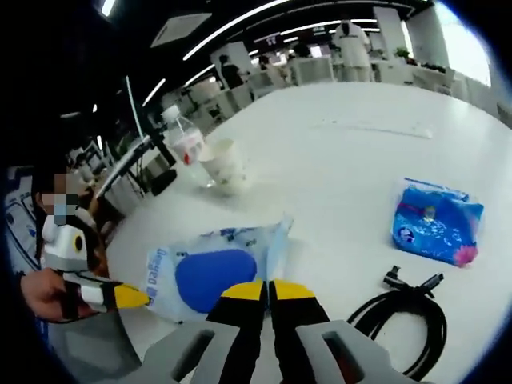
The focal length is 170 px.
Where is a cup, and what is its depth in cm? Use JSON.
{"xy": [221, 159], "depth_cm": 22.9}
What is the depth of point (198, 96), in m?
3.797
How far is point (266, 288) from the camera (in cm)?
9.7
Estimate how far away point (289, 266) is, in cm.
16.6
